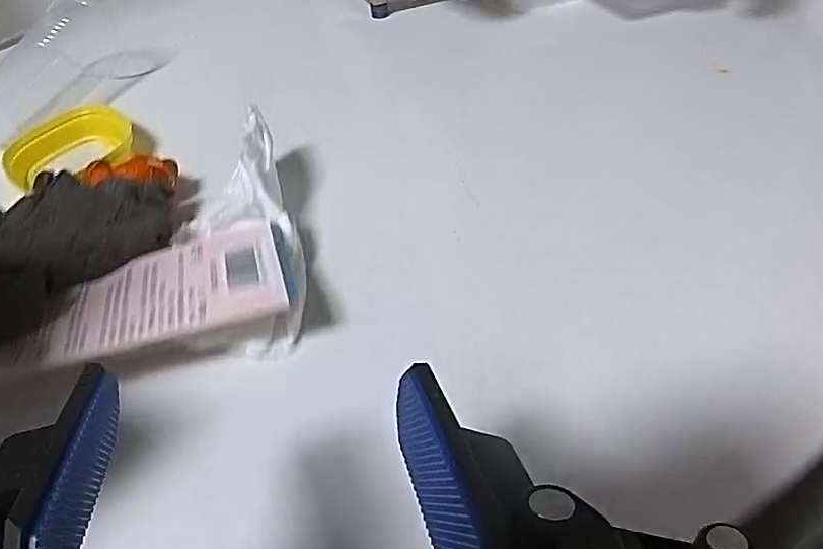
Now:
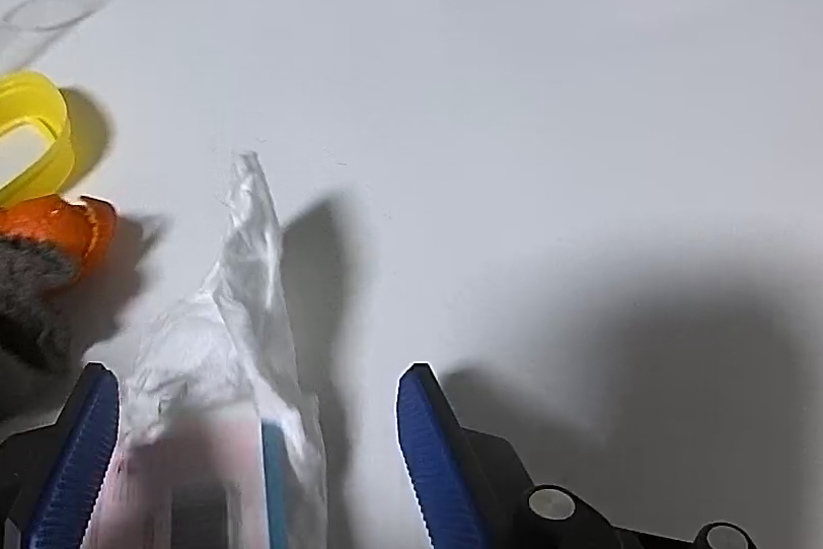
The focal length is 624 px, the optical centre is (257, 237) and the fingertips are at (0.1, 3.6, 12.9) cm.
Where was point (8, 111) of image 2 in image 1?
[81, 130]
